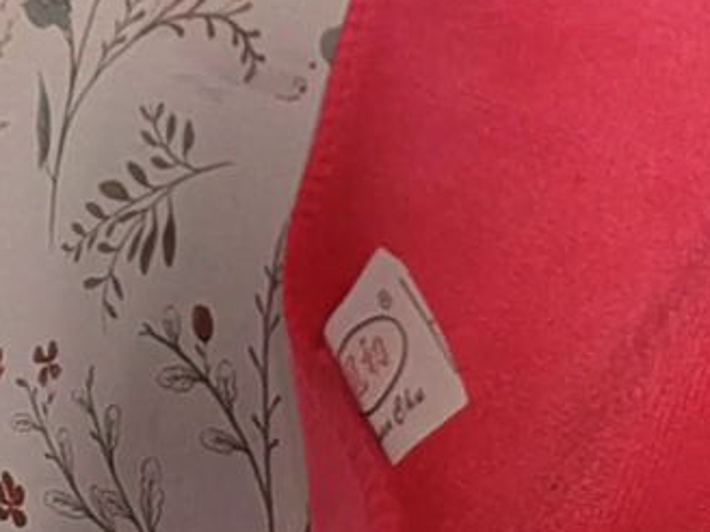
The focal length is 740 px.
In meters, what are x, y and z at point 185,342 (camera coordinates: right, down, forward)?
(-0.037, 0.017, 0.157)

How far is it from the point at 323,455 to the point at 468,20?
81 millimetres

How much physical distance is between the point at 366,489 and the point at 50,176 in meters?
0.124

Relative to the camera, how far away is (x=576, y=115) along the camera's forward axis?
0.116 m

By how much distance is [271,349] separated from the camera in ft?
0.477

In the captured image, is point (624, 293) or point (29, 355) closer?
point (624, 293)

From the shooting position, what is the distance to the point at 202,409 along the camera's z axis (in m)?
0.153

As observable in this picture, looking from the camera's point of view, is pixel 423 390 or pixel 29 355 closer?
pixel 423 390

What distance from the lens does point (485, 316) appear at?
12.2cm

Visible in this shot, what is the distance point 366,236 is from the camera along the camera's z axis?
13.4 cm

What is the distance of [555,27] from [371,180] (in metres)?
0.043

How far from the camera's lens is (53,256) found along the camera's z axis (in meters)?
0.182

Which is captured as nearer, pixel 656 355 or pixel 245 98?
pixel 656 355

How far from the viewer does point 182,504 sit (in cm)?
15.4

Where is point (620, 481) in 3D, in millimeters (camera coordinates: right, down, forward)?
(42, 33, 108)

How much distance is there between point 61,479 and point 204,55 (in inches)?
4.43

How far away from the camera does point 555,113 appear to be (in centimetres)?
11.8

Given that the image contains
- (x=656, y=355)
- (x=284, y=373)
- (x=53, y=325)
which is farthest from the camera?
(x=53, y=325)

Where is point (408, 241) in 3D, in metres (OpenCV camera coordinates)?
(0.009, -0.004, 0.130)

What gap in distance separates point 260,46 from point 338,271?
5.3cm

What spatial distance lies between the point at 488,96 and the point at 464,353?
0.144 feet

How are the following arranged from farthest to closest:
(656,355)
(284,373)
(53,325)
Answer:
(53,325) > (284,373) > (656,355)

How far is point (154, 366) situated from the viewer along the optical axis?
0.161 metres
